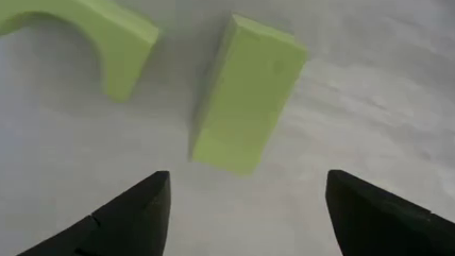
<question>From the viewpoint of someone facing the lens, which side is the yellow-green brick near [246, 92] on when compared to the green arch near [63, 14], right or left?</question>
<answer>left</answer>
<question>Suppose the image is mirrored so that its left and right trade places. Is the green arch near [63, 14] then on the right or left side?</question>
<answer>right</answer>
